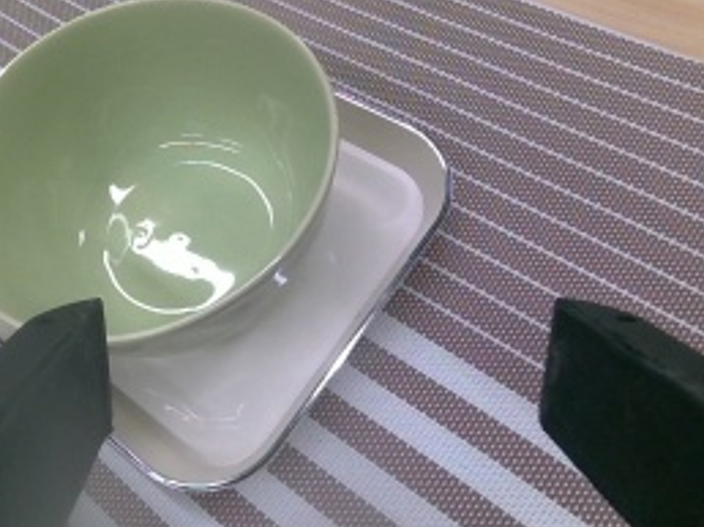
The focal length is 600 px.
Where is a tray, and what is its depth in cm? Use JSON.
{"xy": [214, 400], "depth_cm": 20.7}
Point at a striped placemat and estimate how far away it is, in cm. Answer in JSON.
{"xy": [656, 178], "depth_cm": 21.2}
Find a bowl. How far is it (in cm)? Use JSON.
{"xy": [137, 170], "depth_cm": 23.7}
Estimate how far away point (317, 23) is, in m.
0.270
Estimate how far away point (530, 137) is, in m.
0.228
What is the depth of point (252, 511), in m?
0.193
